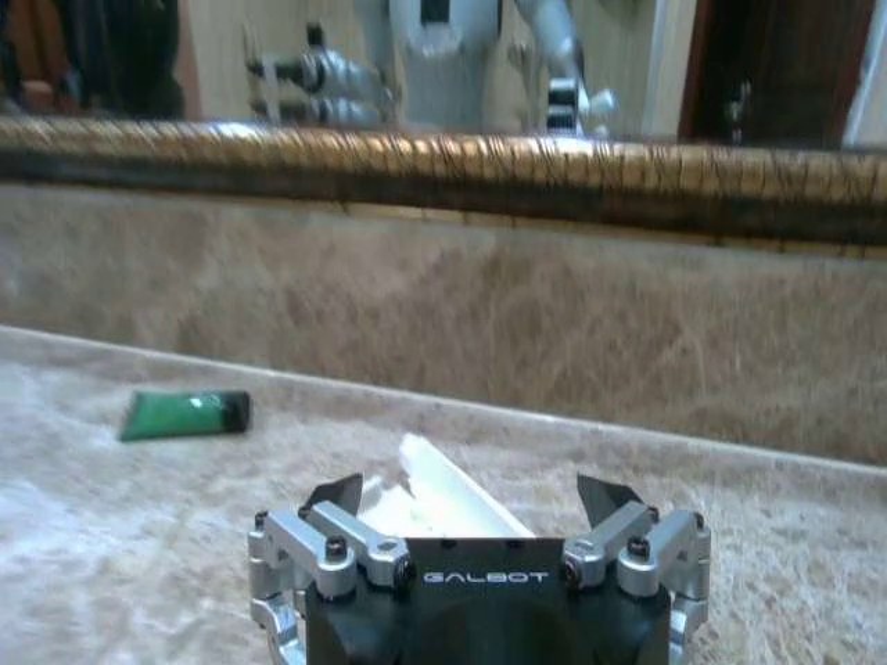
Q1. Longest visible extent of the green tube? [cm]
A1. close to 10.1 cm

